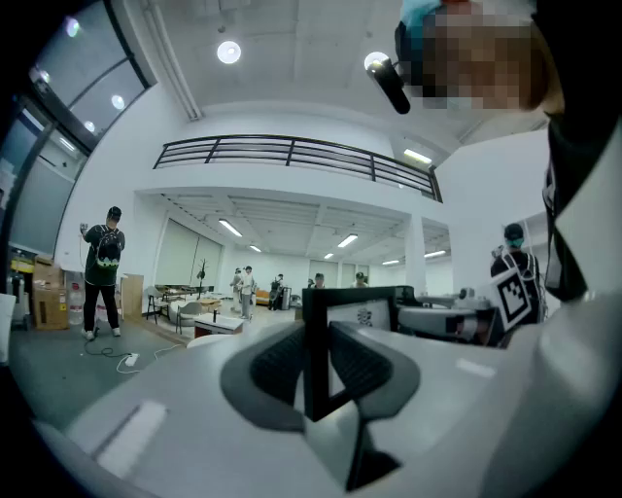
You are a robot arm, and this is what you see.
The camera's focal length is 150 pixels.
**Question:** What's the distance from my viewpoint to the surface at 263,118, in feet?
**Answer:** 9 feet.

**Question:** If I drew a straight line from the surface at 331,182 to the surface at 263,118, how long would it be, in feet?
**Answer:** 8 feet.

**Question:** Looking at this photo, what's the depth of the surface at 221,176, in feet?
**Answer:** 6 feet.

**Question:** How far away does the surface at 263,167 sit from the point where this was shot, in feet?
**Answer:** 7 feet.

